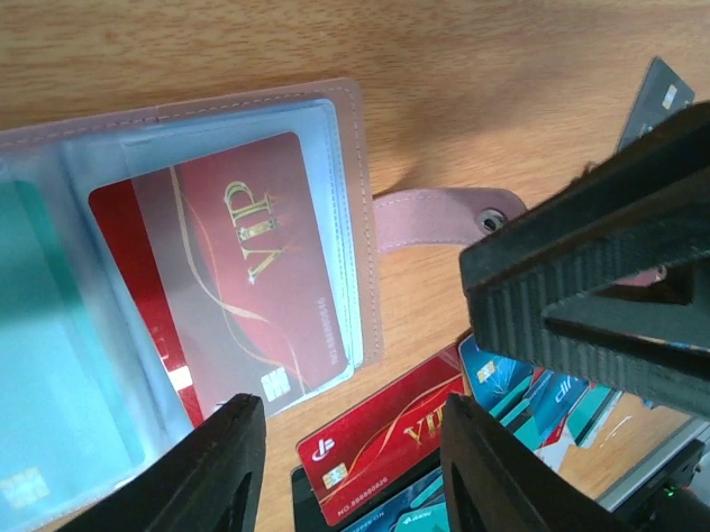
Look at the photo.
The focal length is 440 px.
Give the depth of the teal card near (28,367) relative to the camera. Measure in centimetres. About 10.0 centimetres.
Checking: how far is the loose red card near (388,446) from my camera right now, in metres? About 0.199 metres.
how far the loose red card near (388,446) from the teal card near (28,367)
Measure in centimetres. About 14.6 centimetres.
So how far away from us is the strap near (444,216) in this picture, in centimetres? About 15.2 centimetres.
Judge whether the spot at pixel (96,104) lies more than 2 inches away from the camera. Yes.
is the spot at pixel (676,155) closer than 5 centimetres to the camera No.
